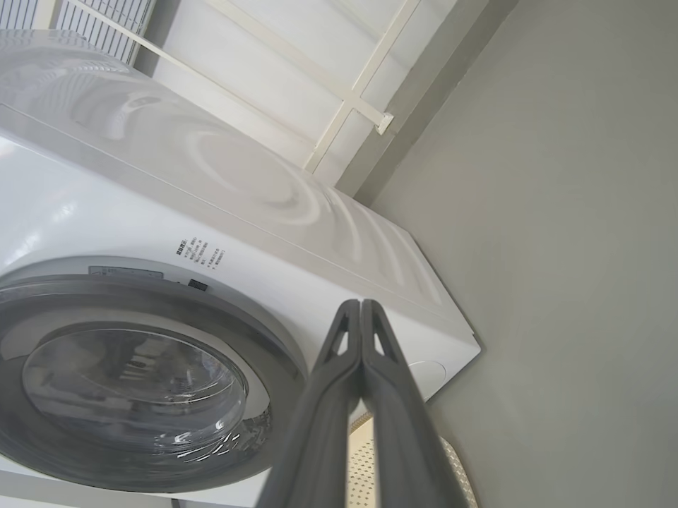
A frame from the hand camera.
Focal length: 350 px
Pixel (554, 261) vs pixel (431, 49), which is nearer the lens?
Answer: pixel (554, 261)
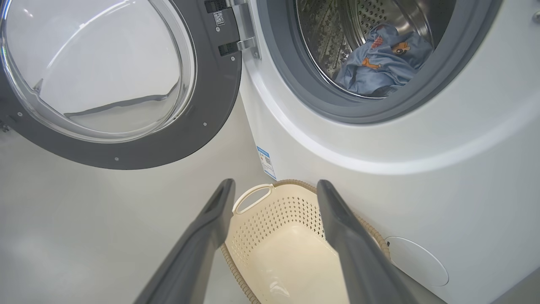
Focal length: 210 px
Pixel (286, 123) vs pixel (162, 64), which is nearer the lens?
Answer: pixel (162, 64)
